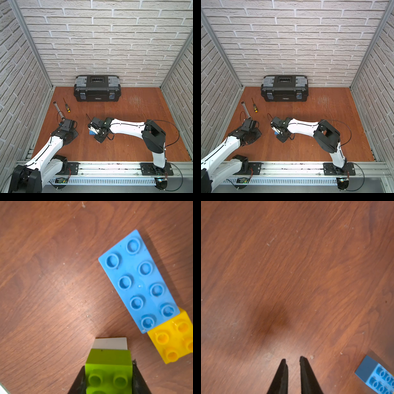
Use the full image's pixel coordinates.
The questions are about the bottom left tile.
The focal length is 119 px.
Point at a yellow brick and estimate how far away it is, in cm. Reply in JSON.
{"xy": [175, 338], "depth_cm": 8.9}
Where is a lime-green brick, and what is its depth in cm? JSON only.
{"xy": [108, 377], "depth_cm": 7.9}
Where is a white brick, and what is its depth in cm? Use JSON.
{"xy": [110, 342], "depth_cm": 10.5}
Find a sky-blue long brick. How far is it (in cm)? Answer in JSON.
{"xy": [139, 279], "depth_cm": 8.2}
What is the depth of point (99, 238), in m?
0.095
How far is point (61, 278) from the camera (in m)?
0.106
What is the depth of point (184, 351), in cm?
9.1
